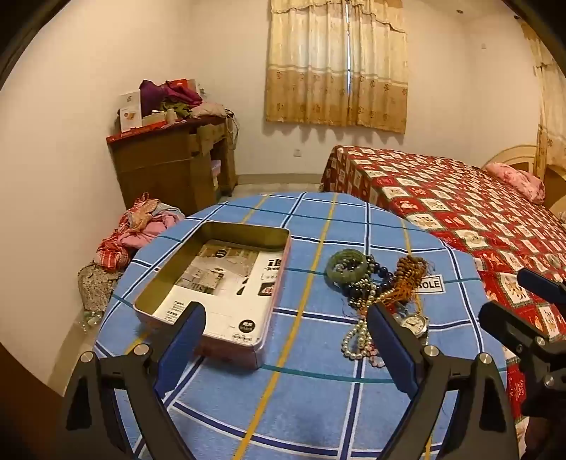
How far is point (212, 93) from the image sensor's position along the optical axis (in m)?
1.812

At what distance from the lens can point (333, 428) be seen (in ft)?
0.404

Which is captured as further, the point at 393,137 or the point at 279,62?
the point at 393,137

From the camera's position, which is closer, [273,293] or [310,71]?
[273,293]

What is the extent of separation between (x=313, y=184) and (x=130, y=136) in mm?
1846

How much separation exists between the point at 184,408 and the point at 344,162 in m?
1.206

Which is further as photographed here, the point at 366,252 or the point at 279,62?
the point at 279,62

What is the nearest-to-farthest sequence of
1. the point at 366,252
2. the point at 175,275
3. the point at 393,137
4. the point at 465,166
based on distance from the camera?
the point at 175,275
the point at 366,252
the point at 465,166
the point at 393,137

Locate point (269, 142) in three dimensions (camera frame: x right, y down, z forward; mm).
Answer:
(-139, -911, 2149)

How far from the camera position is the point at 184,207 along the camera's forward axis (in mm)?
1242

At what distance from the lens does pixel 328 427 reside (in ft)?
0.407

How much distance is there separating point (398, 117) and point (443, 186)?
1624 mm

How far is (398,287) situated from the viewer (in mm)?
243

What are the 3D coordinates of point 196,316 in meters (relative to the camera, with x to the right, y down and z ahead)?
(-0.042, 0.041, 0.093)

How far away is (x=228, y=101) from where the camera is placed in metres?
1.879

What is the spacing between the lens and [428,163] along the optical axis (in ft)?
3.698

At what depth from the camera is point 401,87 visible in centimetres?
167.5

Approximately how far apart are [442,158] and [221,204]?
182.3 centimetres

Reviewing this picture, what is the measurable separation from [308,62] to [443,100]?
158.3 centimetres

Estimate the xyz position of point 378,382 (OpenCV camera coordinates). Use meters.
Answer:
(0.092, 0.145, 0.157)

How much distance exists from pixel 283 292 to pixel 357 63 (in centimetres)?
230.3

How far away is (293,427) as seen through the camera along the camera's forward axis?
0.415 feet

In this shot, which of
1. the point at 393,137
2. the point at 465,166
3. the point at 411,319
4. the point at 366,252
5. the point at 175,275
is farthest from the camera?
the point at 393,137
